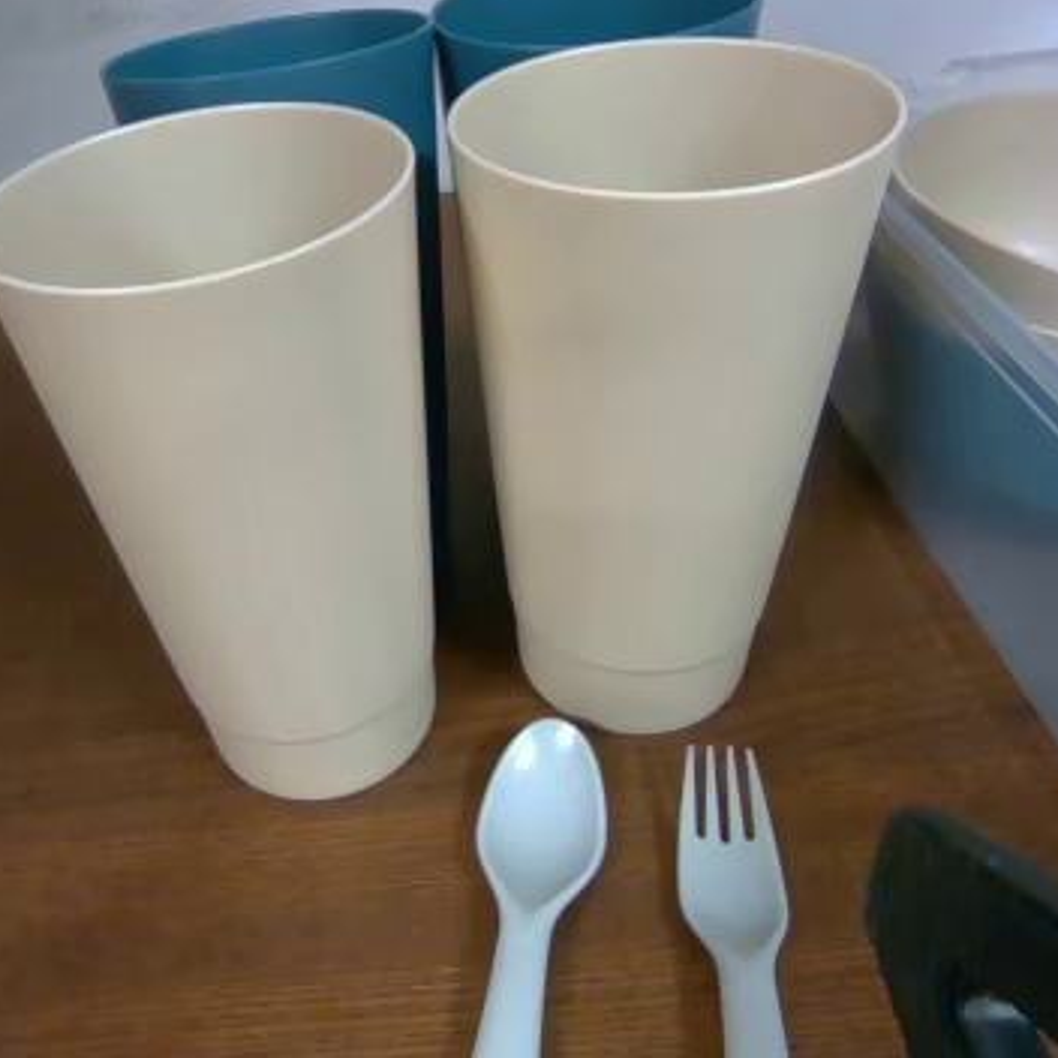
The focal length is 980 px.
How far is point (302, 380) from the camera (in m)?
0.181
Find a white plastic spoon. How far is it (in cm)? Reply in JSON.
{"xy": [542, 816], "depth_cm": 25.7}
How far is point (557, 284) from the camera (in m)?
0.190
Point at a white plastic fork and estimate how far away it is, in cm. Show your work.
Pixel: (728, 861)
Endpoints: (683, 903), (785, 903)
Size in the image = 785 - 683 = 102 px
Actual size ≈ 2.4 cm
Distance = focal length * actual size / size in the image = 980 * 2.4 / 102 = 23.1 cm
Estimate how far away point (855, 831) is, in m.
0.253
